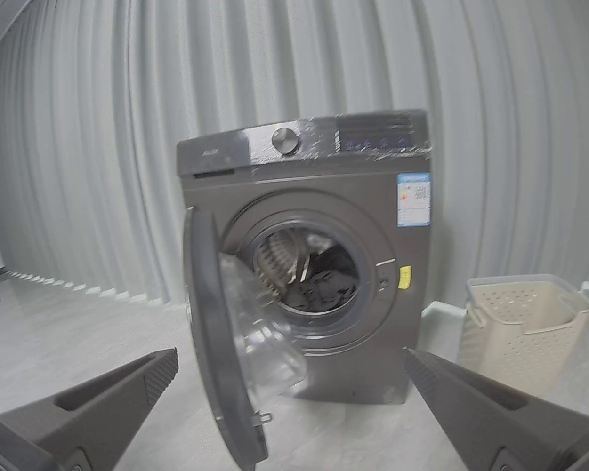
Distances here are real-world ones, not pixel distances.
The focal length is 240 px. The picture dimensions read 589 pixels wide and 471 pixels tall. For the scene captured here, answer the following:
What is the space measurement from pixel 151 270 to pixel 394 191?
1430 millimetres

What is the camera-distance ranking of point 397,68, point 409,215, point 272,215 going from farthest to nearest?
point 397,68 → point 272,215 → point 409,215

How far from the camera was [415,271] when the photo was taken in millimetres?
513

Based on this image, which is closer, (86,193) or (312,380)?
(312,380)

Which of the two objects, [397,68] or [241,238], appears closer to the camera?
[241,238]

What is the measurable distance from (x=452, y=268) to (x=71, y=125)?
93.80 inches

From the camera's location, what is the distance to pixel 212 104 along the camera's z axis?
1.03 meters

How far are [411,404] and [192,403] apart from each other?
29.14 inches

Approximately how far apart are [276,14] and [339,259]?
106.8 centimetres

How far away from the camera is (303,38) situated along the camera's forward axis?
2.764 feet

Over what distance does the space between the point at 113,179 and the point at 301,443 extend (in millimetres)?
1559

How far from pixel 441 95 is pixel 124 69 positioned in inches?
63.26

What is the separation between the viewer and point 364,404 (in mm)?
683

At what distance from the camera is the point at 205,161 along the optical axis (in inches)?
21.27

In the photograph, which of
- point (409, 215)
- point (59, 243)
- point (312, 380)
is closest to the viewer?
point (409, 215)

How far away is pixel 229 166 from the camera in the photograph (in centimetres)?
52.5

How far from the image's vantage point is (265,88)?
0.93 m

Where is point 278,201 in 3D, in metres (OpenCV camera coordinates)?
(-0.036, -0.077, 0.542)

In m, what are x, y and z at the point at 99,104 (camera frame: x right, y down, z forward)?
(-1.144, -0.768, 1.071)

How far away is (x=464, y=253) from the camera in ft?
3.29

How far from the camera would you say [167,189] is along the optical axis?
3.918 ft

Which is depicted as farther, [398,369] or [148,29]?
[148,29]

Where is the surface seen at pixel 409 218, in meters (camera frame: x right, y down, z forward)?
(0.239, -0.035, 0.482)
